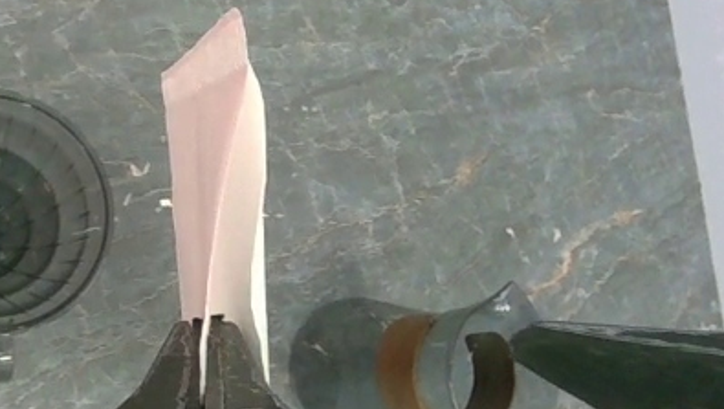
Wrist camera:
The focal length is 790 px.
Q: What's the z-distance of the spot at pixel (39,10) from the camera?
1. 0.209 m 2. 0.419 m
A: 2. 0.419 m
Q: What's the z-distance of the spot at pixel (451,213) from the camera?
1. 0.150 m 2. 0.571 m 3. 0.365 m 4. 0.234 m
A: 2. 0.571 m
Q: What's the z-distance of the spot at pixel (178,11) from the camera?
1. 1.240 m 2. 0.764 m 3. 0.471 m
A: 3. 0.471 m
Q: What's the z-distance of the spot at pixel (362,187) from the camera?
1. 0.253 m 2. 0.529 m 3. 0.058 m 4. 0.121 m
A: 2. 0.529 m
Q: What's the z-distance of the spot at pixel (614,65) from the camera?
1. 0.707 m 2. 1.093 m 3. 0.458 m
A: 1. 0.707 m
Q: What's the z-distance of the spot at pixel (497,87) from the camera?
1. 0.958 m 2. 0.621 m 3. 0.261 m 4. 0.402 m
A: 2. 0.621 m
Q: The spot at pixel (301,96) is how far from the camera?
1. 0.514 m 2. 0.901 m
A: 1. 0.514 m
